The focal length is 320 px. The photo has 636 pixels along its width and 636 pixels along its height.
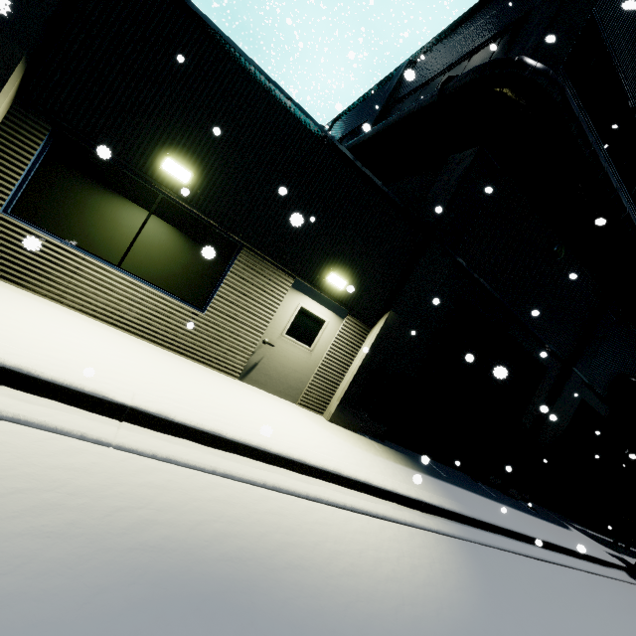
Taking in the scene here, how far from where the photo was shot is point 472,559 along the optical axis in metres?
5.00

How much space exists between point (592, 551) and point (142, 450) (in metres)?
13.3

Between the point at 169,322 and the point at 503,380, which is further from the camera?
the point at 503,380

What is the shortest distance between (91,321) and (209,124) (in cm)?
374

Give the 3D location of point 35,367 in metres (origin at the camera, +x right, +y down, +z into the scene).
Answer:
(-2.63, 0.46, 2.96)

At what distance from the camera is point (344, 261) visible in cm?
682

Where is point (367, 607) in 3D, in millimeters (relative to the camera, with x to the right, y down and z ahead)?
(434, 2557, 2807)

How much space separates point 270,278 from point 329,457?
134 inches

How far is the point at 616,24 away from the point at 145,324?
1435 cm

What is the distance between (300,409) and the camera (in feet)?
22.4

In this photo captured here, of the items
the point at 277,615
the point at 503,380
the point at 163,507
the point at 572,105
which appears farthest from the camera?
the point at 503,380

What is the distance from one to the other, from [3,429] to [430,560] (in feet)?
16.2

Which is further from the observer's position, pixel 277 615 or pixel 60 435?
pixel 60 435

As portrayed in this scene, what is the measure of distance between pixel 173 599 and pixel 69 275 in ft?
15.8

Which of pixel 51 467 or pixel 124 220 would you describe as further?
pixel 124 220

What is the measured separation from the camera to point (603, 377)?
1238cm

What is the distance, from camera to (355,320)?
23.7ft

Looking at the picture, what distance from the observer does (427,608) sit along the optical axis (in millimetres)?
3242

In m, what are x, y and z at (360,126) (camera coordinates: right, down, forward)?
(2.28, -10.31, 17.14)

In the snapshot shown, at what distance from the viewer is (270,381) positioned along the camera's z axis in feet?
22.0

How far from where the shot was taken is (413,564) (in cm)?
389

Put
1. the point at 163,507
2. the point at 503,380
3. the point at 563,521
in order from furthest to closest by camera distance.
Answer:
the point at 563,521 > the point at 503,380 > the point at 163,507

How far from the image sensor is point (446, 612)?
11.0ft
